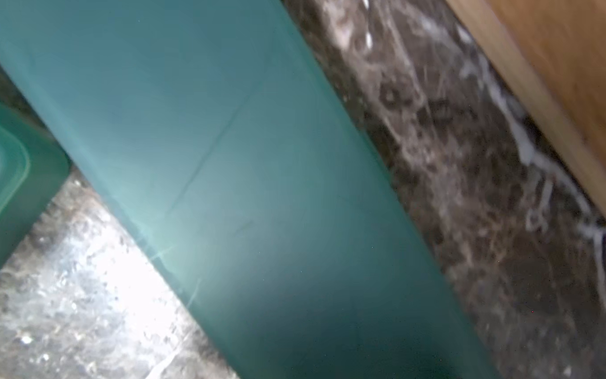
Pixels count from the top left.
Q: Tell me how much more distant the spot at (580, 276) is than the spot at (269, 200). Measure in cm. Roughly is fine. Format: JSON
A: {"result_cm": 3}
